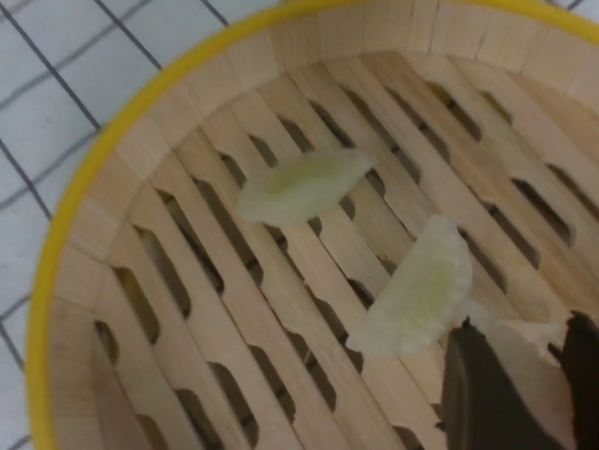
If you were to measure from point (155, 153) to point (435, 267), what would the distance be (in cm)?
10.7

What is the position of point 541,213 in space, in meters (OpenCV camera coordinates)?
(0.085, -0.004, 0.199)

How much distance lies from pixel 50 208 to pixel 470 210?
0.179m

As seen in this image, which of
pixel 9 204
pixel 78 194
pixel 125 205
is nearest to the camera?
pixel 78 194

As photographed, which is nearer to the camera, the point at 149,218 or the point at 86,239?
the point at 86,239

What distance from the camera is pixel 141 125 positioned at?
191 mm

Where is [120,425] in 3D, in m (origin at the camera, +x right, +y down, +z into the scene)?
(-0.058, 0.065, 0.184)

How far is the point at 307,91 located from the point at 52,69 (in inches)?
5.65

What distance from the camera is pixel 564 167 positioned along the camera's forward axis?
7.80 inches

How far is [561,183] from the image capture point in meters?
0.197

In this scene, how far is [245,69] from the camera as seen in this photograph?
207mm

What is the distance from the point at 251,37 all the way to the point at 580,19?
108 mm

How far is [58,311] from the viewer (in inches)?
6.85

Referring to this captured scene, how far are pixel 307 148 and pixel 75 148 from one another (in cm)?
11.7

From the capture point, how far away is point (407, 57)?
216 mm

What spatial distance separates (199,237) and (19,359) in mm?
94

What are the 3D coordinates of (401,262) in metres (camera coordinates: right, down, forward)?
(0.034, 0.013, 0.190)

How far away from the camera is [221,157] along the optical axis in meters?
0.216

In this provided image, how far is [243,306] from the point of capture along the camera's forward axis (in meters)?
0.200

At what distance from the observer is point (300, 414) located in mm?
185

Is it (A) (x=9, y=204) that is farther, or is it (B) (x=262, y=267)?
(A) (x=9, y=204)

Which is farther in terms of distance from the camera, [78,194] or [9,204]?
[9,204]

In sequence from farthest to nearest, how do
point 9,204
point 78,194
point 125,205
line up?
point 9,204 → point 125,205 → point 78,194
